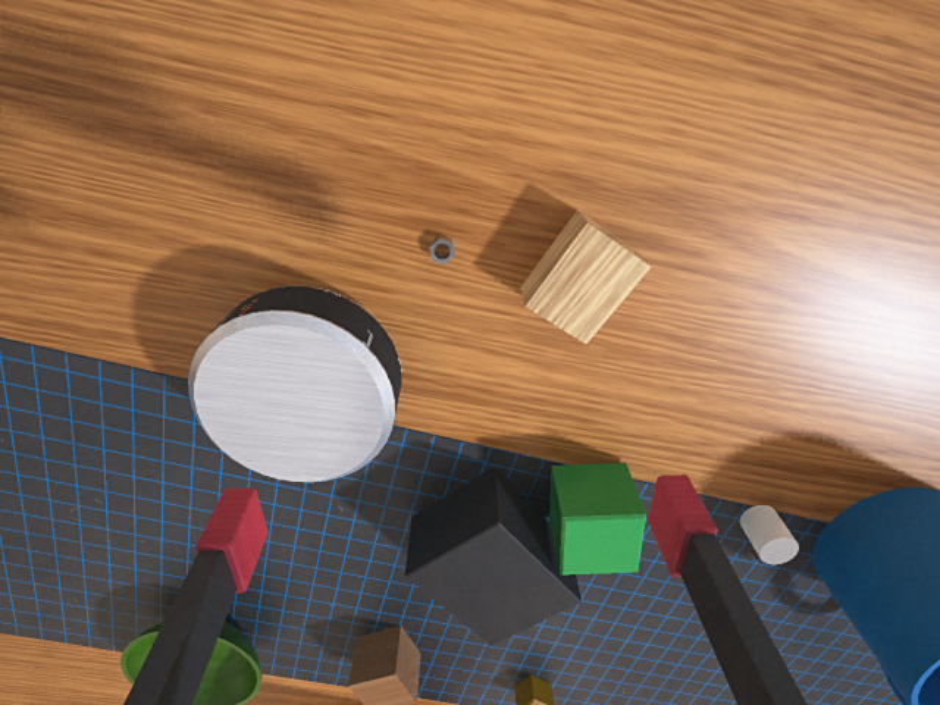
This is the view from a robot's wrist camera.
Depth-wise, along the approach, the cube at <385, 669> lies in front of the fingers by 7.7 centimeters.
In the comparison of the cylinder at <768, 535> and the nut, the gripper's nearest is the nut.
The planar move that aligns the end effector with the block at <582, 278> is 5.0 centimeters to the right and 2.9 centimeters up.
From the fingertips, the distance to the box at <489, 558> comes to 12.3 centimeters.
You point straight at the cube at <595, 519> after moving 6.3 centimeters to the right and 8.0 centimeters down.
